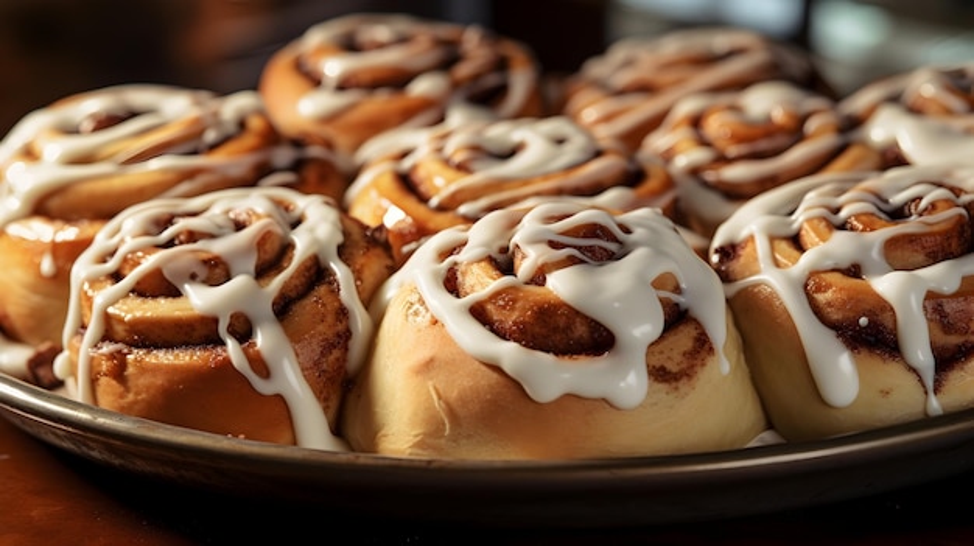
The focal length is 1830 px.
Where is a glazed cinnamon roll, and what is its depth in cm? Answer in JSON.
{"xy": [554, 346], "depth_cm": 41.0}
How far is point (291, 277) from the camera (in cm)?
43.7
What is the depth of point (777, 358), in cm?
43.1
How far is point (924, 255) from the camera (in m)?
0.433
